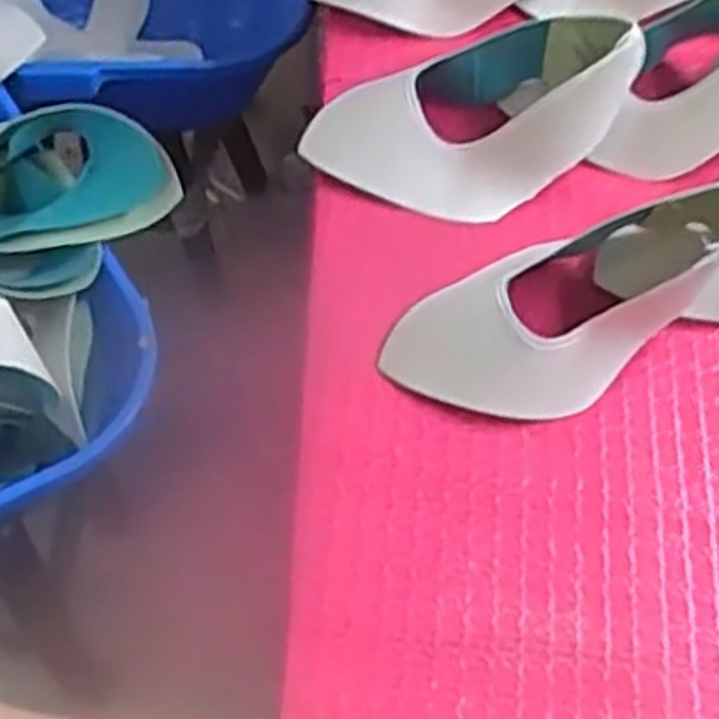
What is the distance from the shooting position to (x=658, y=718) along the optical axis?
1.920 ft

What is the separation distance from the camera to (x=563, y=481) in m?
0.666

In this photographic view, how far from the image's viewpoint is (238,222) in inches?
75.70

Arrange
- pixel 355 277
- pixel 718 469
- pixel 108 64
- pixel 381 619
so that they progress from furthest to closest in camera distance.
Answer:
pixel 108 64, pixel 355 277, pixel 718 469, pixel 381 619

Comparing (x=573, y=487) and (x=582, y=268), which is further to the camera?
(x=582, y=268)

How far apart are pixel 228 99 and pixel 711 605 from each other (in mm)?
817

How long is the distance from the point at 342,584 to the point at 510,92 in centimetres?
42.8

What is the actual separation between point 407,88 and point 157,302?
2.981ft

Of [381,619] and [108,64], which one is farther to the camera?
[108,64]

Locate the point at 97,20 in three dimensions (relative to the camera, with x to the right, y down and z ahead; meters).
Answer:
(-0.351, -0.454, 1.441)

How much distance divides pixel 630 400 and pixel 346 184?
27.2 cm

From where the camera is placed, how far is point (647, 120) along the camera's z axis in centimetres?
81.4

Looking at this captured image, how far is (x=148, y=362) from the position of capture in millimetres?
828

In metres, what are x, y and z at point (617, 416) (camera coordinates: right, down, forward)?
(0.173, 0.039, 0.701)

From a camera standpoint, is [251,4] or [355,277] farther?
[251,4]

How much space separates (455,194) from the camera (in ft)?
2.662

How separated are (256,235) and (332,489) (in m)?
1.283

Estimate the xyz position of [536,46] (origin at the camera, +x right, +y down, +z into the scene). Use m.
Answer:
(0.132, -0.232, 0.796)

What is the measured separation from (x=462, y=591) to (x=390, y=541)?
5.3cm

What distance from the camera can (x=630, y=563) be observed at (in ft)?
2.094

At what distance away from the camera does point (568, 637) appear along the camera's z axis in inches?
23.99

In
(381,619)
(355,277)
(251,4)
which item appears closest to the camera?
(381,619)

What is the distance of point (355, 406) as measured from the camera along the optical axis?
69.7 cm
